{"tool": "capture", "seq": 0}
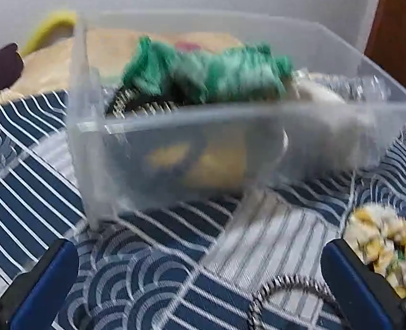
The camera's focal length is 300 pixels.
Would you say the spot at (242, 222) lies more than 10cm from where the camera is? Yep.
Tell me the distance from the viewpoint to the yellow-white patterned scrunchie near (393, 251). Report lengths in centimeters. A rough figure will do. 16cm.
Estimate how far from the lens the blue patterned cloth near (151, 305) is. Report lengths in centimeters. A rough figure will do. 14cm.
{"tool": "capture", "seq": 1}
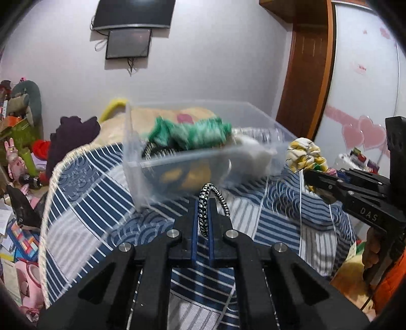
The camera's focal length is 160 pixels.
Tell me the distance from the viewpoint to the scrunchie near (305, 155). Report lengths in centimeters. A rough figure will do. 16cm.
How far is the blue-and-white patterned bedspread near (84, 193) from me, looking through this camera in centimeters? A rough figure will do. 17cm.
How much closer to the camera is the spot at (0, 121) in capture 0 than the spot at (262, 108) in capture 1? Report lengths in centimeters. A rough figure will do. 185cm.
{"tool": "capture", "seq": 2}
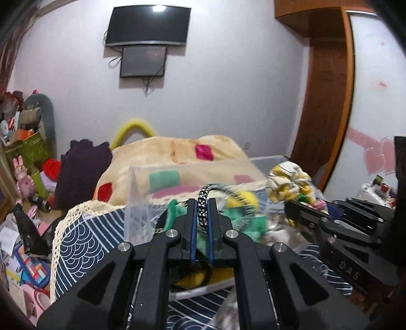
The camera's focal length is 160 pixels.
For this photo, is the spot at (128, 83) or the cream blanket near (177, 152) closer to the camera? The cream blanket near (177, 152).
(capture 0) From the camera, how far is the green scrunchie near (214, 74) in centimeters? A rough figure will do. 15cm.
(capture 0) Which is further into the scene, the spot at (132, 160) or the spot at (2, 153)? The spot at (2, 153).
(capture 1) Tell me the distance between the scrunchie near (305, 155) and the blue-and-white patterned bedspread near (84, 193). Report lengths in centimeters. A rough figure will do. 30cm.
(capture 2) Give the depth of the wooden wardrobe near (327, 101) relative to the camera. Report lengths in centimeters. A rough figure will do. 137cm.
